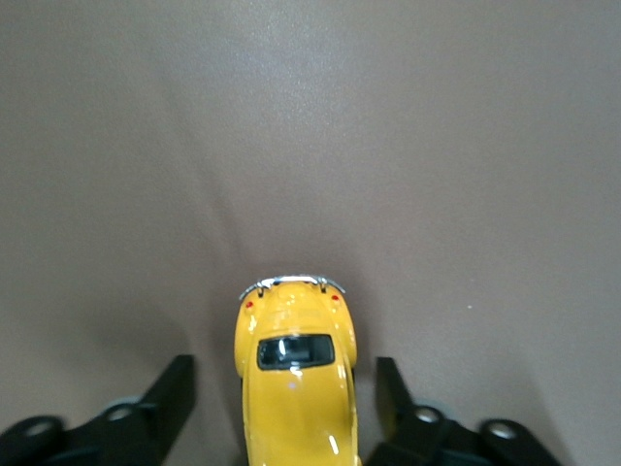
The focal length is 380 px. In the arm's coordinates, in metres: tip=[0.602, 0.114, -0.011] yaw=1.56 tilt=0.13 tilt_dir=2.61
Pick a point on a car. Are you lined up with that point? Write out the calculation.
Car: at (296, 388)
Spot straight below the gripper: (288, 371)
Offset right in the picture ≈ 0.002 m
Offset up in the picture ≈ 0.008 m (measured in the arm's xy plane; from this camera angle, the point appears below the landing spot)
Picture right, in the arm's axes = (cos(yaw), sin(yaw)) = (cos(1.56), sin(1.56)) = (0.011, 1.000)
Picture up, in the arm's axes = (-sin(yaw), cos(yaw)) = (-1.000, 0.011)
Move = offset right * picture right + offset up * picture up = 0.002 * (0.011, 1.000) + 0.008 * (-1.000, 0.011) = (-0.008, 0.002) m
Goal = tip + move = (0.602, 0.114) + (-0.008, 0.002) = (0.594, 0.116) m
Distance to move = sqrt((-0.008)^2 + 0.002^2) = 0.008 m
Lined up (within 0.02 m)? 0.008 < 0.02, so yes
